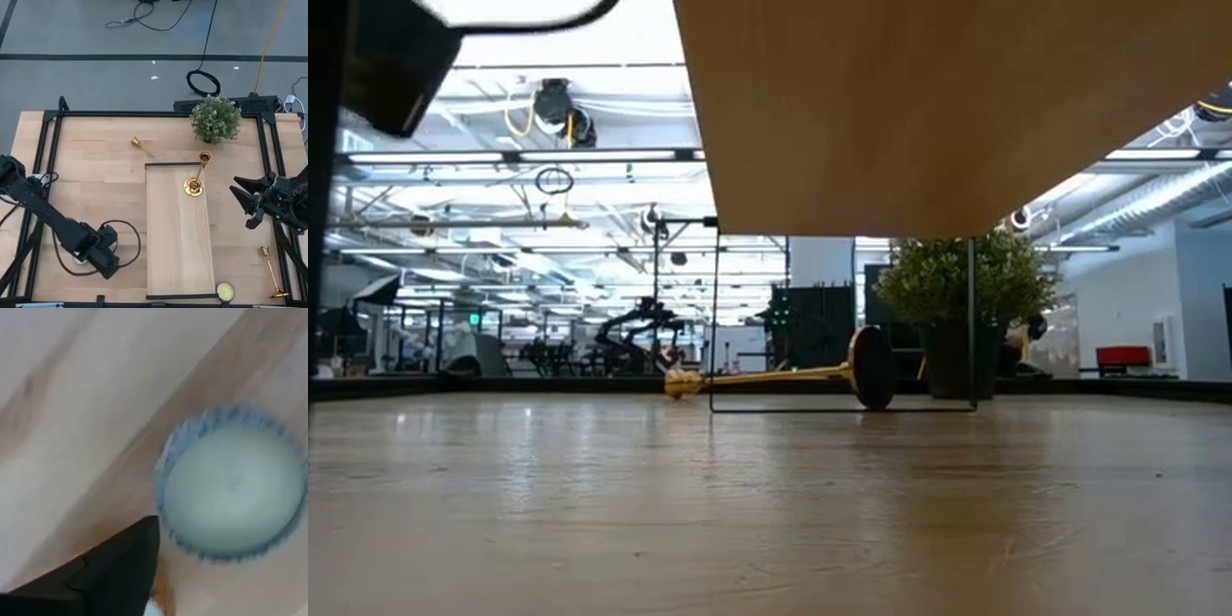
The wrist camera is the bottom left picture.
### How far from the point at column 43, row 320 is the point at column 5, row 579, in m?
~0.129 metres

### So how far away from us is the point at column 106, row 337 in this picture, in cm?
~13.3 centimetres

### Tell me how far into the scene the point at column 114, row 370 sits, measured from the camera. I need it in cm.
~13.7 centimetres

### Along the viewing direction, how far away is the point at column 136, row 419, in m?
~0.143 metres

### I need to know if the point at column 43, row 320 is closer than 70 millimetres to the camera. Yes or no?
No

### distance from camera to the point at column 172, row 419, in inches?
~5.6 inches

